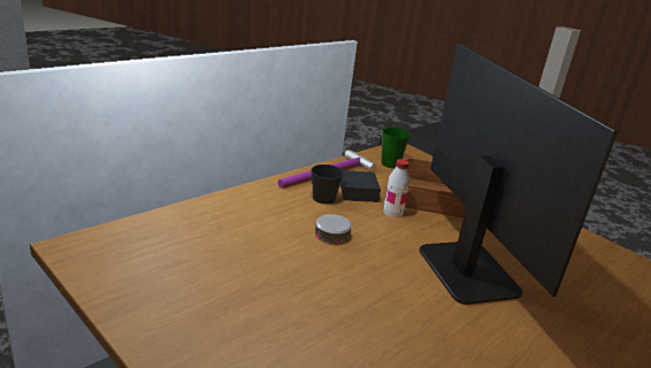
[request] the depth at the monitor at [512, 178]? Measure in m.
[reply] 1.10 metres.
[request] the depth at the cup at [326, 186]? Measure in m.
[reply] 1.46 metres.
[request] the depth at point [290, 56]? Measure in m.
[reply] 1.83 metres.
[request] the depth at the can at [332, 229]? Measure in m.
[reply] 1.31 metres.
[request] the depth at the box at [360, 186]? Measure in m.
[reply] 1.51 metres.
